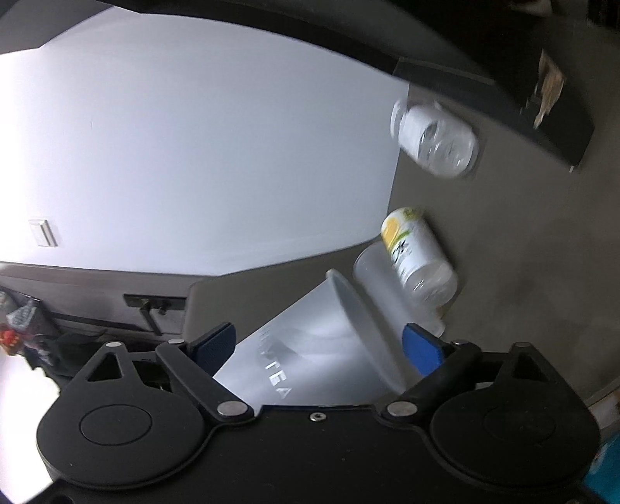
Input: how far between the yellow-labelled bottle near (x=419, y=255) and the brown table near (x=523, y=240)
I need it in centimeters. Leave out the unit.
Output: 12.8
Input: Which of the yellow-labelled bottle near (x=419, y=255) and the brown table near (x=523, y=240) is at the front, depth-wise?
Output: brown table
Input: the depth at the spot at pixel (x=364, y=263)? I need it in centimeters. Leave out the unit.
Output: 41.8
